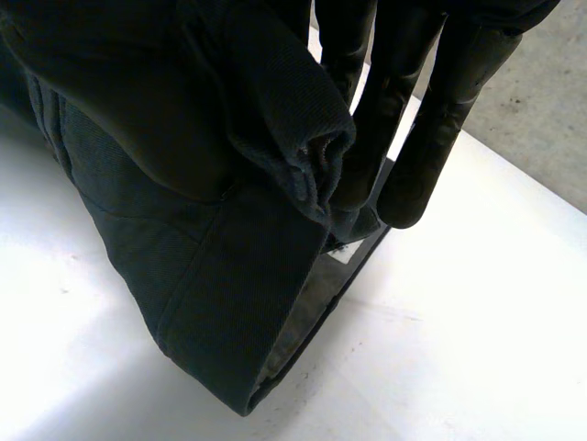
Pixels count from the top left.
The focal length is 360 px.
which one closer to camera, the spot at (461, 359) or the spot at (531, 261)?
spot at (461, 359)
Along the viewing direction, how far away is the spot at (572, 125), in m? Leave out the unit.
0.519
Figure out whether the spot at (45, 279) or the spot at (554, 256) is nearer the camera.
spot at (45, 279)
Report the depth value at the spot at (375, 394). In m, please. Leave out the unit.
0.180
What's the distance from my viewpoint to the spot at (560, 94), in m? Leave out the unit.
0.516
